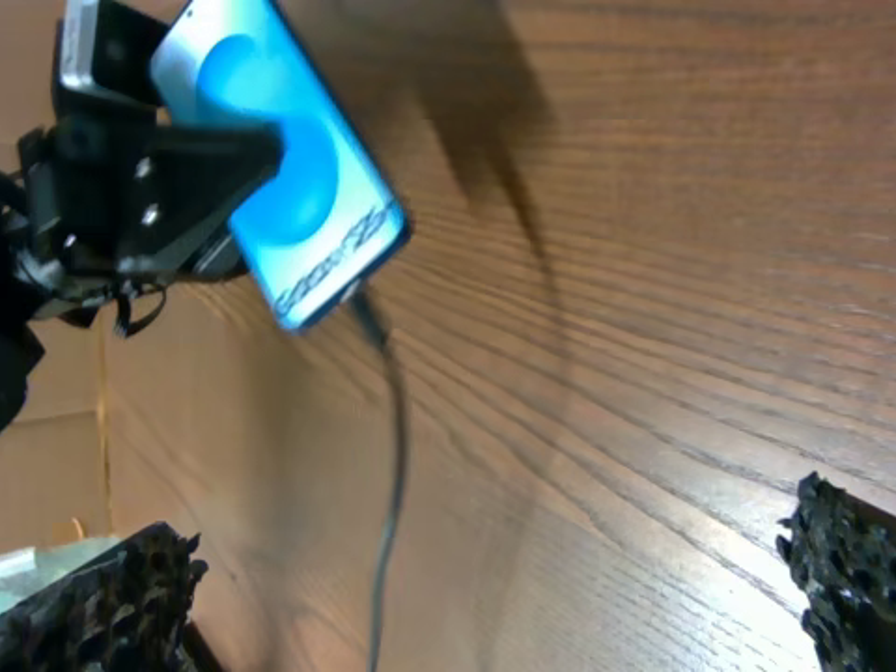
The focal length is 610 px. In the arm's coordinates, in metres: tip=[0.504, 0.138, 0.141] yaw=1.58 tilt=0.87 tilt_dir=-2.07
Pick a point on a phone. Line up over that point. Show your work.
Phone: at (318, 226)
Going straight down, the gripper lands at: (794, 426)
Gap right in the picture ≈ -0.152 m
Gap up in the picture ≈ 0.070 m
Picture right, in the arm's axes = (cos(yaw), sin(yaw)) = (cos(1.58), sin(1.58)) = (-0.009, 1.000)
Picture up, in the arm's axes = (-sin(yaw), cos(yaw)) = (-1.000, -0.009)
Move = gap right × picture right + gap up × picture up = -0.152 × (-0.009, 1.000) + 0.070 × (-1.000, -0.009) = (-0.069, -0.153) m
Target = tip + move = (0.504, 0.138) + (-0.069, -0.153) = (0.435, -0.015) m
Length of the move = √((-0.069)² + (-0.153)²) = 0.168 m
Lined up before moving (within 0.02 m)? 0.168 ≥ 0.02, so no
